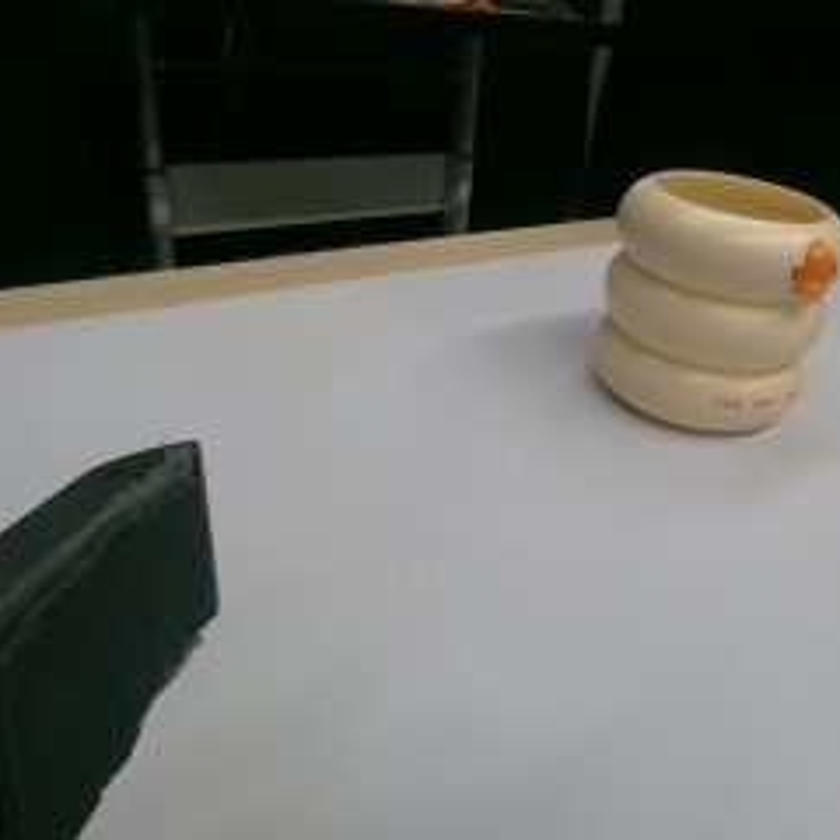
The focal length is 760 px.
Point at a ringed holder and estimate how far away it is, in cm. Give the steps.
Pixel: (722, 302)
Edge pixels: (603, 281), (820, 324)
Span in the image = sqrt((820 - 603)**2 + (324 - 281)**2) = 221 px
Real span ~ 9.7 cm
Depth = focal length * real span / span in the image = 760 * 9.7 / 221 = 33.4 cm
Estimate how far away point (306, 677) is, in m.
0.213
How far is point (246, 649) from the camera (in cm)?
21.8
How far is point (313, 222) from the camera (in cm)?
180.0
